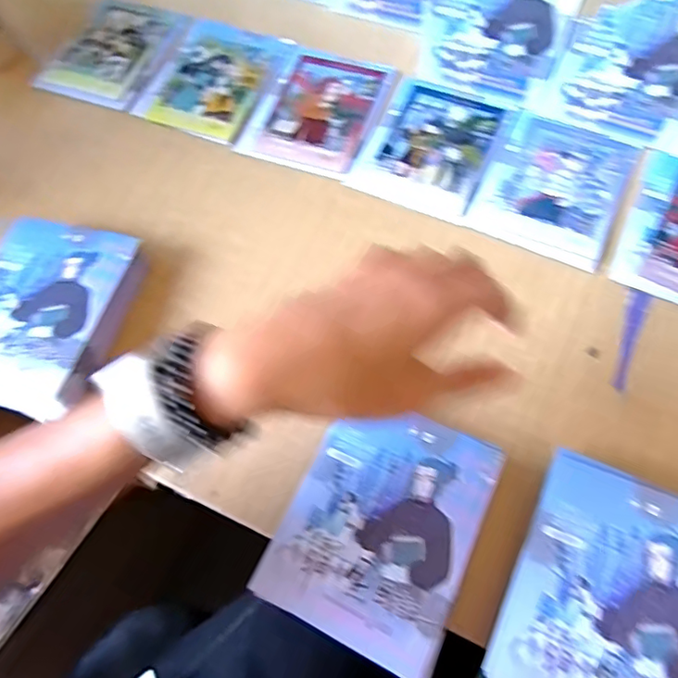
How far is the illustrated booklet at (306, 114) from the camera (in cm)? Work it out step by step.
Edges: (234, 149), (397, 73)
Actual size ≈ 17.1 cm
Apparent size = √((397 − 234)² + (149 − 73)²) = 180 px
Focal length ≈ 540 px
Distance = focal length × actual size / apparent size = 540 × 17.1 / 180 = 51.3 cm
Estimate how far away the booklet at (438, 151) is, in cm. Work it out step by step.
Edges: (457, 91), (398, 205)
Actual size ≈ 11.5 cm
Apparent size = √((457 − 398)² + (205 − 91)²) = 128 px
Distance = focal length × actual size / apparent size = 540 × 11.5 / 128 = 48.5 cm
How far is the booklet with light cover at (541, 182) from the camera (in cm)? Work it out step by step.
Edges: (490, 163), (616, 212)
Actual size ≈ 11.6 cm
Apparent size = √((616 − 490)² + (212 − 163)²) = 135 px
Distance = focal length × actual size / apparent size = 540 × 11.6 / 135 = 46.4 cm
